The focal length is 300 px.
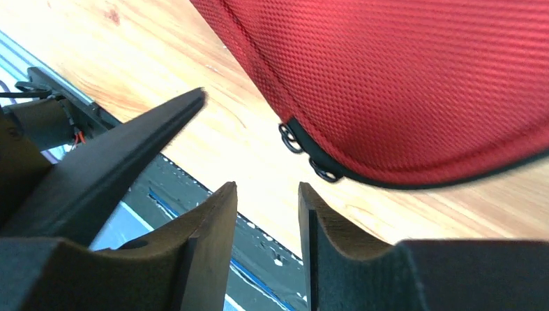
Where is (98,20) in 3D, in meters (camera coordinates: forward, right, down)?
(0.306, -0.181, -0.138)

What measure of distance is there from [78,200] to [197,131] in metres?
0.18

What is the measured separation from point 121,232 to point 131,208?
0.236ft

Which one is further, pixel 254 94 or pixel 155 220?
pixel 155 220

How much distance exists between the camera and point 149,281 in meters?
0.05

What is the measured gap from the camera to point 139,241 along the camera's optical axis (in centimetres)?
7.9

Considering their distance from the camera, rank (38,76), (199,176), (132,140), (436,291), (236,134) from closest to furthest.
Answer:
(436,291)
(132,140)
(236,134)
(199,176)
(38,76)

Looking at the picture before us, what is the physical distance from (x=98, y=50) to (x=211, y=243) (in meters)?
0.32

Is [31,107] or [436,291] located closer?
[436,291]

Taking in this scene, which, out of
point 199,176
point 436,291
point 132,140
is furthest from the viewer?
point 199,176

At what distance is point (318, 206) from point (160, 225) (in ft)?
1.03

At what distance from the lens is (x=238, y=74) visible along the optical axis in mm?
227

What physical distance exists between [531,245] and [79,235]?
0.374 feet

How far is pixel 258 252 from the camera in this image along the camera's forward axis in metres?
0.29

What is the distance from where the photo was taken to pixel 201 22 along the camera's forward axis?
23.0 cm

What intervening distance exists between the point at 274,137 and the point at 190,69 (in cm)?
9.7

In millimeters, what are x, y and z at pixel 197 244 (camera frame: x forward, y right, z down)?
(79, -20, 23)

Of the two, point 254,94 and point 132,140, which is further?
point 254,94

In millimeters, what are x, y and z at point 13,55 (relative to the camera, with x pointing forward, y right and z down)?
(452, -393, -151)

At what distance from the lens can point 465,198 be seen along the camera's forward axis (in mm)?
167

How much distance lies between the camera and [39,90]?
401 mm

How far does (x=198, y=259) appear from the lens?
80mm

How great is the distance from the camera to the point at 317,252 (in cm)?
7.9
